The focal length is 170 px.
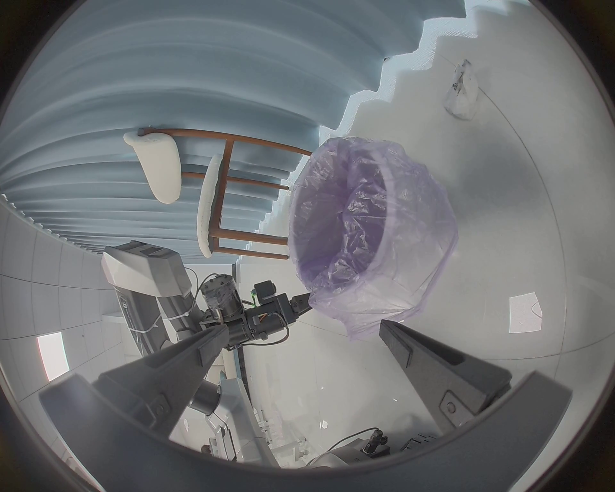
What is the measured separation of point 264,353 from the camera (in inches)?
58.05

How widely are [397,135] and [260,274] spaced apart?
1.530 metres

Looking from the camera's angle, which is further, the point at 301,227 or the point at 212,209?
the point at 212,209

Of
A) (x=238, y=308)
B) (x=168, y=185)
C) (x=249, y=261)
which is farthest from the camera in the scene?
(x=249, y=261)

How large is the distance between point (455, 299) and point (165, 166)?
1035mm

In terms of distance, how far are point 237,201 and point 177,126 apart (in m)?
0.596

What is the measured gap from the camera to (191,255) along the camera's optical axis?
2368 millimetres

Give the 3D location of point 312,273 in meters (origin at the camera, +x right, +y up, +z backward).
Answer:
(0.009, -0.044, -0.268)

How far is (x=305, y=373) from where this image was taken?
736 mm

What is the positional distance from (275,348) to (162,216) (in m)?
1.344

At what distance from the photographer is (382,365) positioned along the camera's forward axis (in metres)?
0.368

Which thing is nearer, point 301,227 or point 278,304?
point 278,304

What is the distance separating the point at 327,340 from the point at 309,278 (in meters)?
0.468

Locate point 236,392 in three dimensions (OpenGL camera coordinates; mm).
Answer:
(-169, -351, -301)

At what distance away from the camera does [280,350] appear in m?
1.065

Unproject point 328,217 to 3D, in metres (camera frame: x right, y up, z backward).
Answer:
(0.043, 0.055, -0.316)

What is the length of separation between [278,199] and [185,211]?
689 mm

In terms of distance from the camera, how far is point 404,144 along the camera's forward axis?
0.344 m

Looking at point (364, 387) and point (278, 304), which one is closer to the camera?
point (278, 304)

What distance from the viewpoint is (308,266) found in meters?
0.284

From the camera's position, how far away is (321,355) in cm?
62.7

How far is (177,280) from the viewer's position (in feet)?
0.702

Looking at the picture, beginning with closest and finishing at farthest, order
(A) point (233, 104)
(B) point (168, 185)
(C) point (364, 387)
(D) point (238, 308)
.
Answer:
1. (D) point (238, 308)
2. (C) point (364, 387)
3. (A) point (233, 104)
4. (B) point (168, 185)
